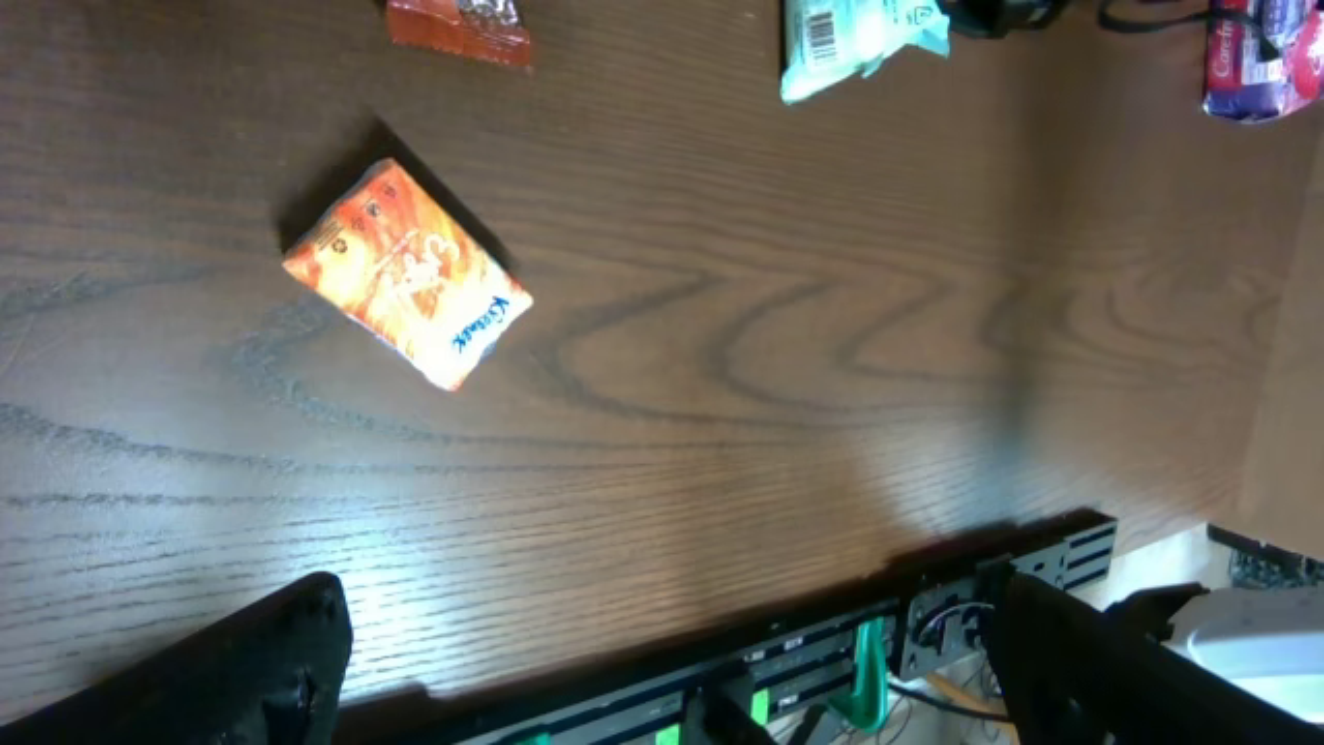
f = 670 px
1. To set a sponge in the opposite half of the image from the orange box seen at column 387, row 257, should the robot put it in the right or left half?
right
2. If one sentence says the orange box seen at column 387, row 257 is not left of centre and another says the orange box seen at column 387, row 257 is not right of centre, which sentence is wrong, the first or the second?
the first
